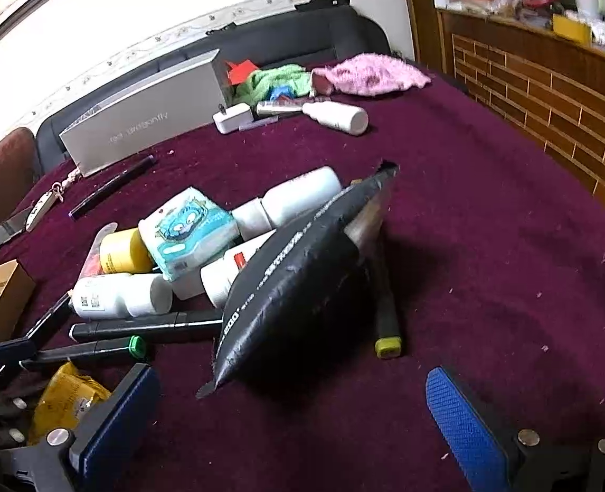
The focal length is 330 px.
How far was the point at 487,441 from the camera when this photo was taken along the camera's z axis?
6.2cm

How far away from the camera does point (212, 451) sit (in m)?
0.134

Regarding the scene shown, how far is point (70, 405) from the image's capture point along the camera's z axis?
0.136m

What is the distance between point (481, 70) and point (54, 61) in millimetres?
2008

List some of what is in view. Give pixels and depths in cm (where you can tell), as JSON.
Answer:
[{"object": "grey box", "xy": [144, 120], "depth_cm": 43.7}, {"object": "wooden railing", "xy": [598, 126]}, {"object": "yellow jar", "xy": [123, 250], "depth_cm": 22.3}, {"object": "black pouch", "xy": [297, 279], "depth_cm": 13.2}, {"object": "teal tissue pack", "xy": [189, 237], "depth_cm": 20.0}]

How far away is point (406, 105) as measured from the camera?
14.91 inches

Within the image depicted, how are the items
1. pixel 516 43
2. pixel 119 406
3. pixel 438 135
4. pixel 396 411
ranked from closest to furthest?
pixel 119 406 < pixel 396 411 < pixel 438 135 < pixel 516 43

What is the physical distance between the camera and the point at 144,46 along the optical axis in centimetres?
129.6

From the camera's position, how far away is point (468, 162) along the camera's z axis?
265 mm

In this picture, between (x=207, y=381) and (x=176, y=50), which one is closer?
(x=207, y=381)

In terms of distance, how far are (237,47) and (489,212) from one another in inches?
56.39

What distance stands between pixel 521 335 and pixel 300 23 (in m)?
1.540

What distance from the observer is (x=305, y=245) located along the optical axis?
0.138 metres

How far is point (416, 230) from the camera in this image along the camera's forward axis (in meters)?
0.217

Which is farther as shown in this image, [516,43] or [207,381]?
[516,43]

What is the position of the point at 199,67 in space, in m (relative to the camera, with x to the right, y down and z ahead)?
(-0.144, -0.261, 0.404)

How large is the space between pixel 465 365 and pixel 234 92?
0.589 metres

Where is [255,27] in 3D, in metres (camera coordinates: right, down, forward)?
(-0.206, -1.021, 1.257)
